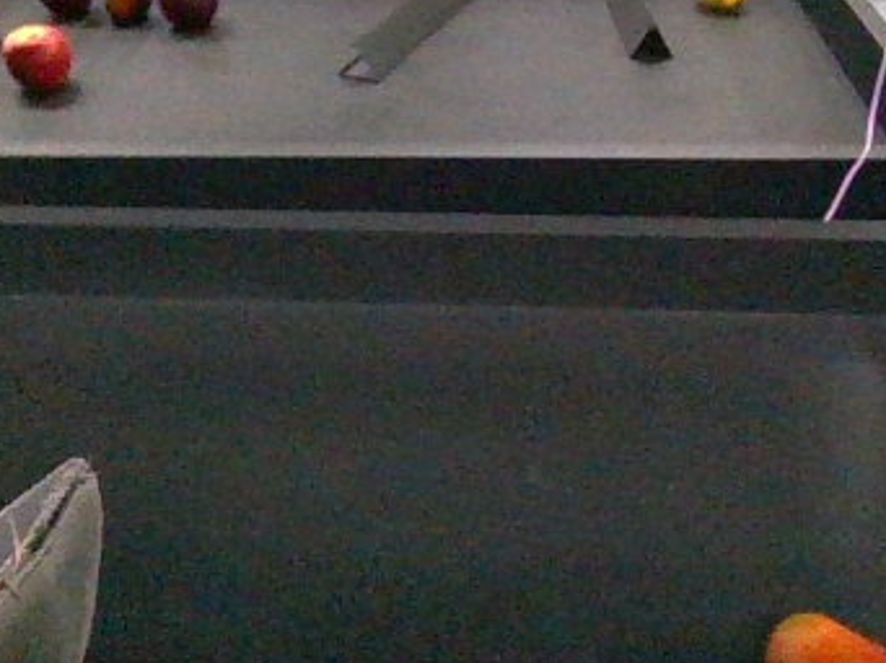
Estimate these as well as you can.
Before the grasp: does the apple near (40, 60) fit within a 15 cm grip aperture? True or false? true
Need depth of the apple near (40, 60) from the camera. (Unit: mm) 1153 mm
